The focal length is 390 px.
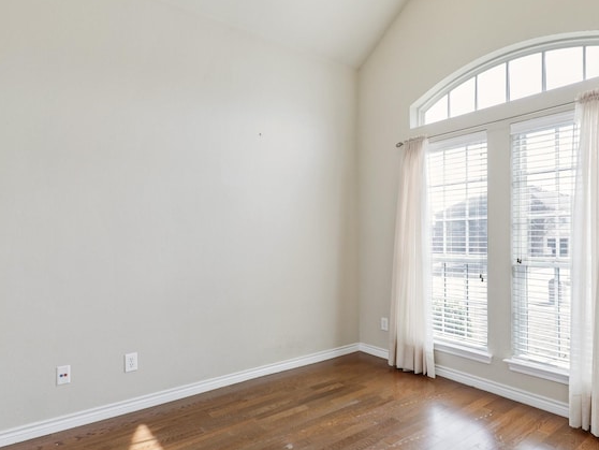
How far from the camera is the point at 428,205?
3.49 m

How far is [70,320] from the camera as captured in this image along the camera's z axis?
264cm

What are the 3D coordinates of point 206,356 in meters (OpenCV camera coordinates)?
(-0.76, 1.08, 3.21)

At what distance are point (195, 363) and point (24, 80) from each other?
229 centimetres

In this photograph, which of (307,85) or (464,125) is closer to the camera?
(464,125)

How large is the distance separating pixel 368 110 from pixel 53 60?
2.80 meters

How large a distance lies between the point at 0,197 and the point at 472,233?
3379 millimetres

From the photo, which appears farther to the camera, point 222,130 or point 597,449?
point 222,130

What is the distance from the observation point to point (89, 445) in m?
2.38

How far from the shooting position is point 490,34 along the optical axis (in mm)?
3115

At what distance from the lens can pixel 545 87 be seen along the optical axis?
9.28 feet

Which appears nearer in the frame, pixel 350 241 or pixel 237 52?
pixel 237 52

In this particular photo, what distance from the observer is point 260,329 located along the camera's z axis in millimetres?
3521

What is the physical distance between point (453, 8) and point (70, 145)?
10.6 feet

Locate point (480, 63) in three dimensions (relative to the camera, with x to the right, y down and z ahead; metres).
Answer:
(1.52, -1.35, 3.24)

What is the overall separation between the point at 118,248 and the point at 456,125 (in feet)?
9.45

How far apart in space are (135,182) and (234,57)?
140 cm

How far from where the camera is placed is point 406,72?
3.77 m

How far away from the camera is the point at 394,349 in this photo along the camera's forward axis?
3.65 meters

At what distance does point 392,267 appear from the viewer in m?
3.85

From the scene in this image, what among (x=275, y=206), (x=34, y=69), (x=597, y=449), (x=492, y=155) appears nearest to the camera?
(x=597, y=449)

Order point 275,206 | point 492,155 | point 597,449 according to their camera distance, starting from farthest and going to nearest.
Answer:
point 275,206, point 492,155, point 597,449

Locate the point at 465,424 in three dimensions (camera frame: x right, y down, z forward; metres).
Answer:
(1.10, 1.33, 2.51)
